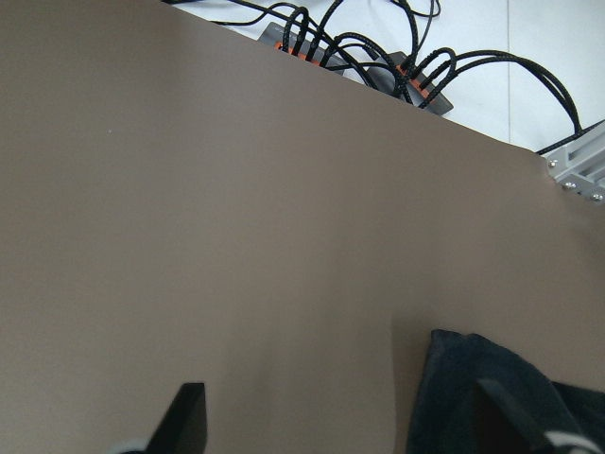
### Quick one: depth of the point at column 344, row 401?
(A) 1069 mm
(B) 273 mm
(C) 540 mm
(B)

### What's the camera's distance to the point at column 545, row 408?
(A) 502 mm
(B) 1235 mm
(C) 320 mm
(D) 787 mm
(C)

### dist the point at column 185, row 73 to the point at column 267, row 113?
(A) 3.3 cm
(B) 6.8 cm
(B)

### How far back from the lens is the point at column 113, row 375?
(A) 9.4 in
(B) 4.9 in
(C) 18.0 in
(A)

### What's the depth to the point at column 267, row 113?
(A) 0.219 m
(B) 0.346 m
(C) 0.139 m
(B)

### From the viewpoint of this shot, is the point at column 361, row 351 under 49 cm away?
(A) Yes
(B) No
(A)

